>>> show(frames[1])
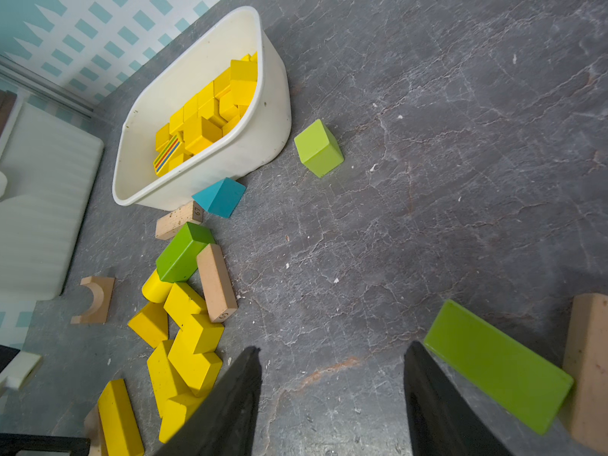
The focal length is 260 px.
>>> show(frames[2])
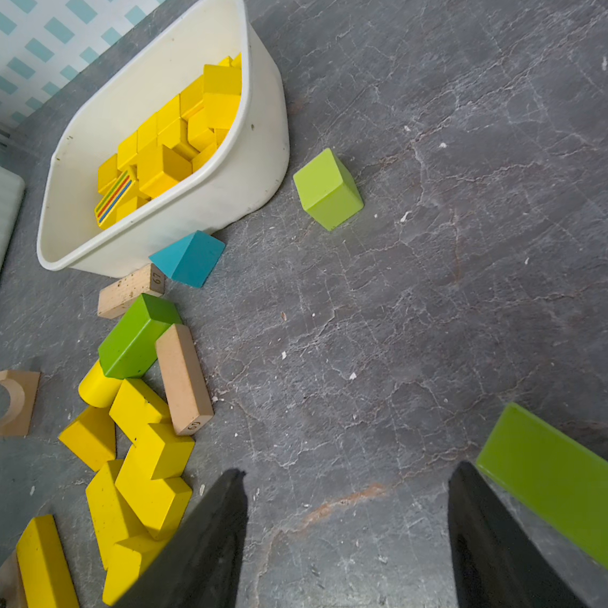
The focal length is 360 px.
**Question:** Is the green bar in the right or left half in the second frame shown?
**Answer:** left

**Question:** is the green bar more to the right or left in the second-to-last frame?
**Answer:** left

